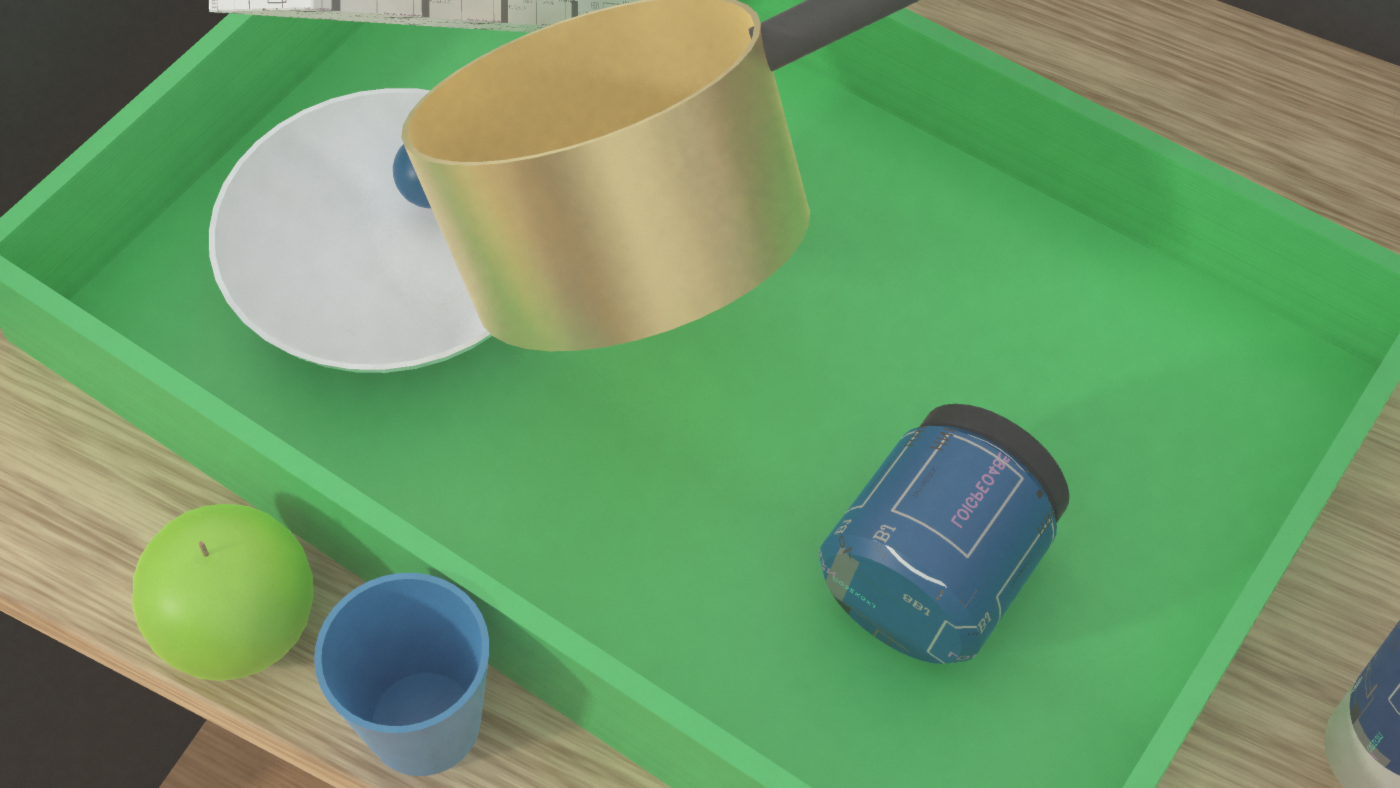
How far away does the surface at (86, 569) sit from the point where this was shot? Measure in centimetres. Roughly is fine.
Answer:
92
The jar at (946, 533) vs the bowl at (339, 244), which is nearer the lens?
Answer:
jar
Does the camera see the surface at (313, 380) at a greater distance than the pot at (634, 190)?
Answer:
Yes
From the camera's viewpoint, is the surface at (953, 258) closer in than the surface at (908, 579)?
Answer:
No
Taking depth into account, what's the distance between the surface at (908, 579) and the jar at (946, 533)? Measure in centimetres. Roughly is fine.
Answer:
3
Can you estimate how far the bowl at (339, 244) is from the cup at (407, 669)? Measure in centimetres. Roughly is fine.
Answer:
25
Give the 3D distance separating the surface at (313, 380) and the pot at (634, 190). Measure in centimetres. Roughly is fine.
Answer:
25
